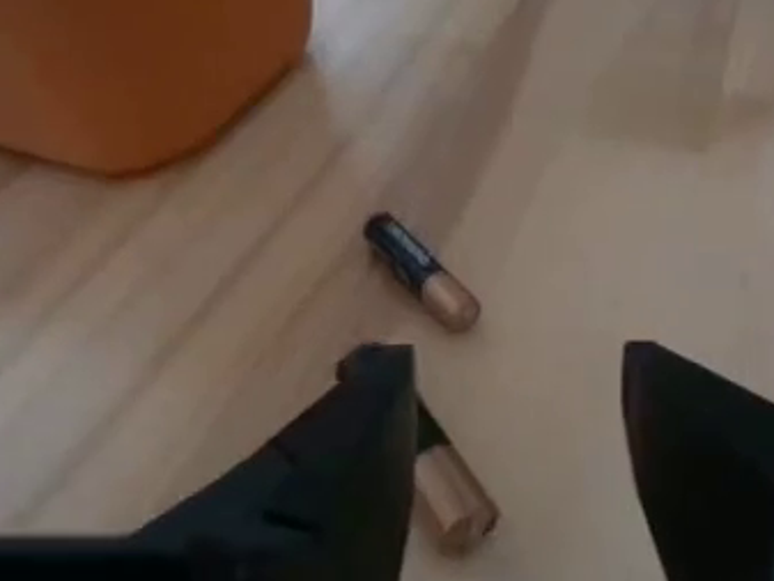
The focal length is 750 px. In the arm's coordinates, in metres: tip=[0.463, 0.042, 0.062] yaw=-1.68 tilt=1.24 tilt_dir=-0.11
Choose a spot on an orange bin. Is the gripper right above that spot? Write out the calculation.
Orange bin: pixel (47, 14)
Spot straight below the gripper: (490, 570)
Offset right in the picture ≈ -0.111 m
Offset up in the picture ≈ 0.111 m
Picture right, in the arm's axes = (cos(yaw), sin(yaw)) = (cos(-1.68), sin(-1.68)) = (-0.109, -0.994)
Picture up, in the arm's axes = (-sin(yaw), cos(yaw)) = (0.994, -0.109)
Move = offset right × picture right + offset up × picture up = -0.111 × (-0.109, -0.994) + 0.111 × (0.994, -0.109) = (0.122, 0.098) m
Target = tip + move = (0.463, 0.042) + (0.122, 0.098) = (0.585, 0.140) m
Distance to move = √(0.122² + 0.098²) = 0.156 m
Lined up (within 0.02 m)? 0.156 ≥ 0.02, so no
